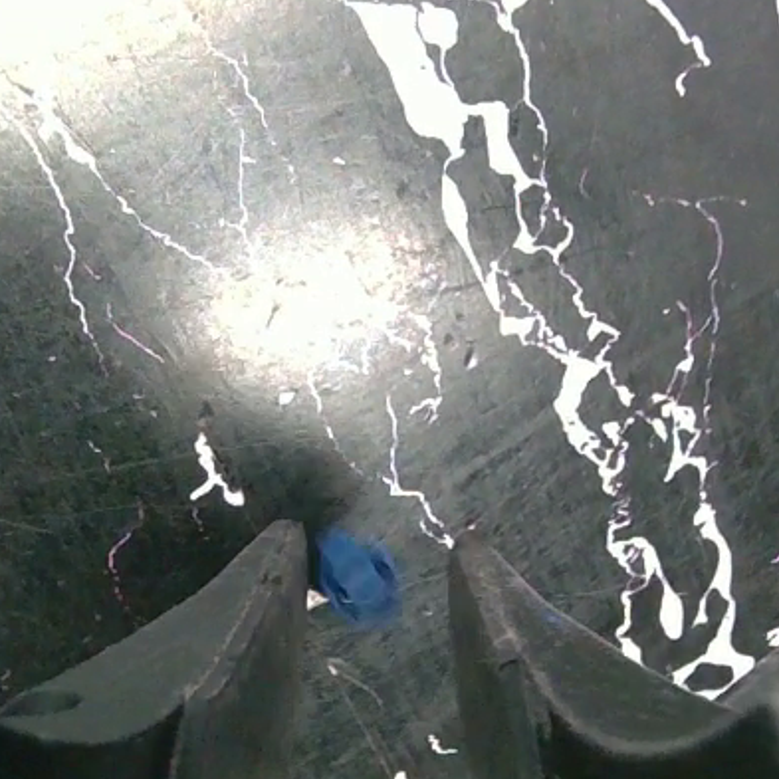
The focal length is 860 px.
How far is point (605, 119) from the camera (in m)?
0.175
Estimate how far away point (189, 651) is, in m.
0.091
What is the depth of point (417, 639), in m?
0.189
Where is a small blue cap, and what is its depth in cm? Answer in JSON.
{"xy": [357, 571], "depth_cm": 17.7}
